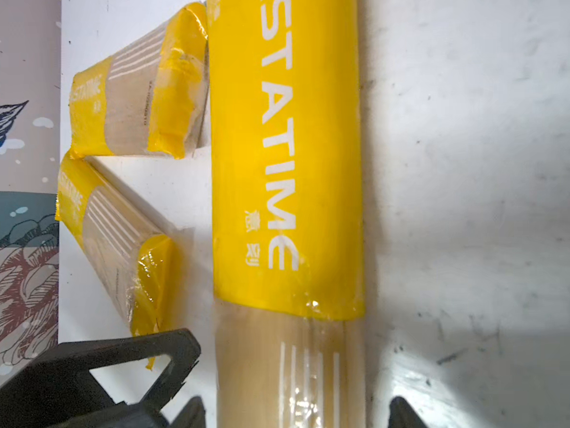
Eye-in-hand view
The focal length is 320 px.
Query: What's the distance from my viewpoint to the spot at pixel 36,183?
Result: 0.571 metres.
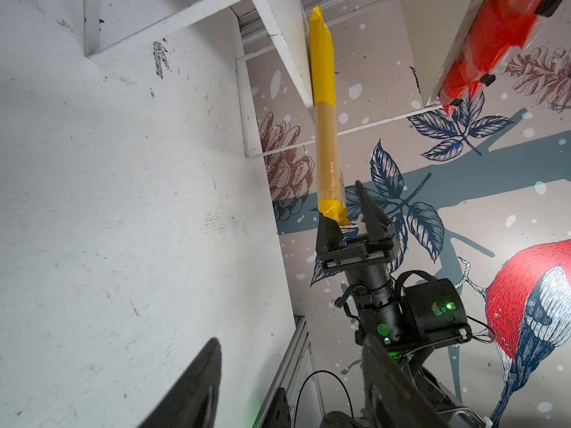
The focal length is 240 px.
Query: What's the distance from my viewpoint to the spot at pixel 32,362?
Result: 0.152 metres.
